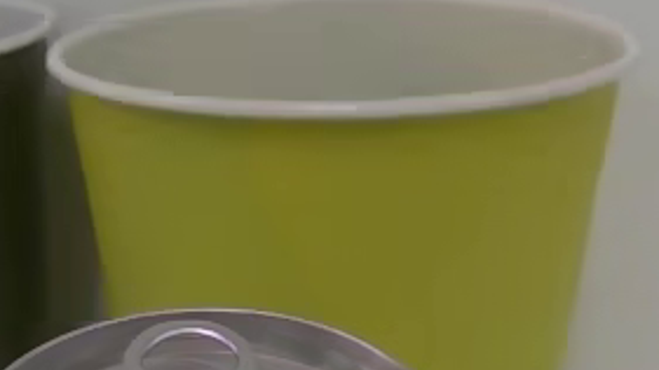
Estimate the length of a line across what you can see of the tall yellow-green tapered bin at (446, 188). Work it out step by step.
Actual size: about 17.0 cm
Opposite edges: (82, 160), (578, 274)
Apparent size = sqrt((578 - 82)^2 + (274 - 160)^2) = 509 px
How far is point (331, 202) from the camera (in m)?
0.255
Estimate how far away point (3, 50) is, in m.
0.346
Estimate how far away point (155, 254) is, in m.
0.292
